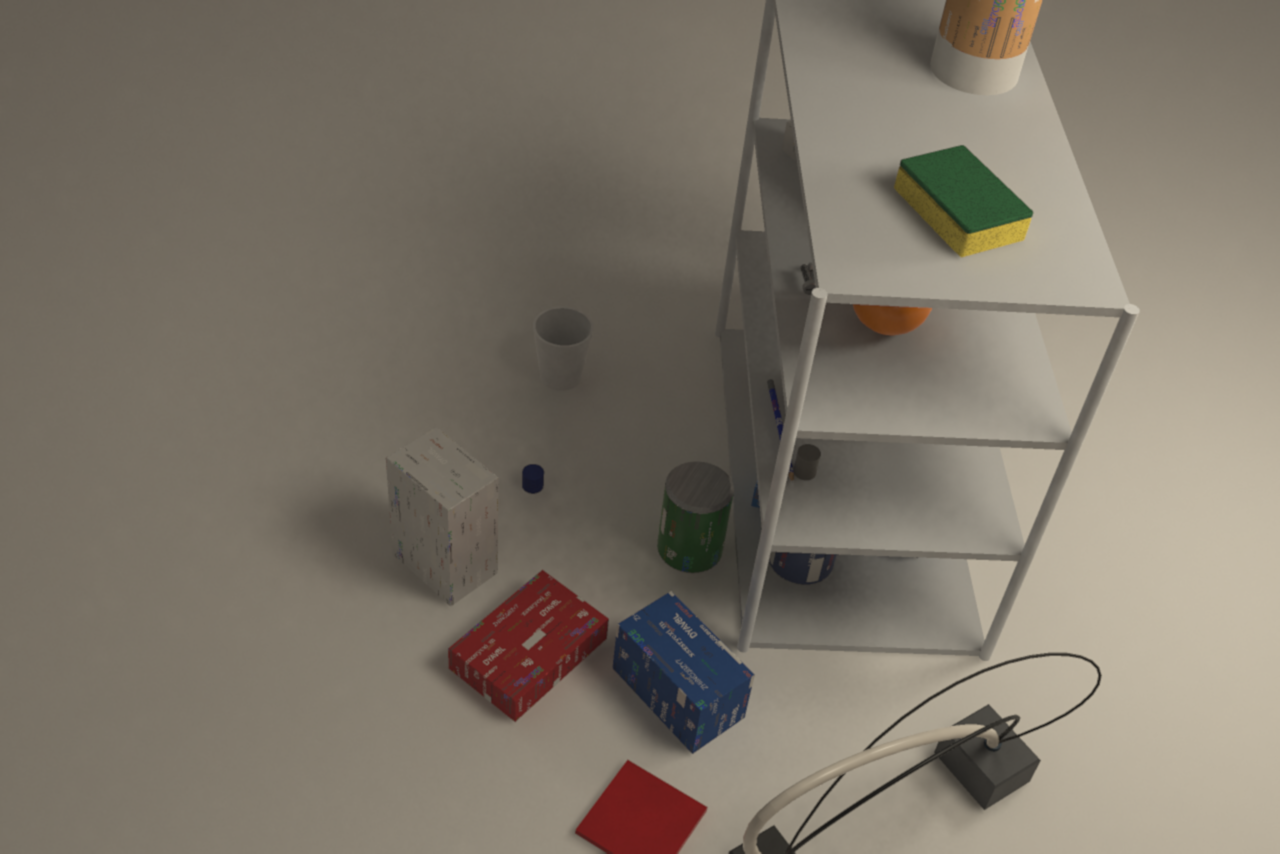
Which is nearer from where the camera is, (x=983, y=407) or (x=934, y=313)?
(x=983, y=407)

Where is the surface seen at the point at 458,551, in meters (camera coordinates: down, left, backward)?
(0.128, 0.187, -1.481)

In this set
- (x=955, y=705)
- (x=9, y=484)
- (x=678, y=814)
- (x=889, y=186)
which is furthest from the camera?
(x=9, y=484)

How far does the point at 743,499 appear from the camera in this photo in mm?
1661

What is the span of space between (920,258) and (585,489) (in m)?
0.582

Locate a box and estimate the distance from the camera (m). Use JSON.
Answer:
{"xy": [682, 671], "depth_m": 1.405}

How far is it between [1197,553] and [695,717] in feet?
2.198

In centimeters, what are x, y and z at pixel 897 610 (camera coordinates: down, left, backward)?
(20.0, -28.0, -156.5)

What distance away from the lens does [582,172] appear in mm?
2097

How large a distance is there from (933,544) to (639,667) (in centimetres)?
31.7

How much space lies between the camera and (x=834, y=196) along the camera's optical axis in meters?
1.269

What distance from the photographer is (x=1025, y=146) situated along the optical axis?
134.7 cm

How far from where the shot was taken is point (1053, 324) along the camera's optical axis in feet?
6.358

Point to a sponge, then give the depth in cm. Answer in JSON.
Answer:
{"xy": [963, 200], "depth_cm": 122.5}

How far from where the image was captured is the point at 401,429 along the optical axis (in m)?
1.710

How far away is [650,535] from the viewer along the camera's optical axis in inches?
63.97

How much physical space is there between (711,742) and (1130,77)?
59.55 inches

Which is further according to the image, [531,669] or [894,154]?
[531,669]

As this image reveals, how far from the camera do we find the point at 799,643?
4.999 ft
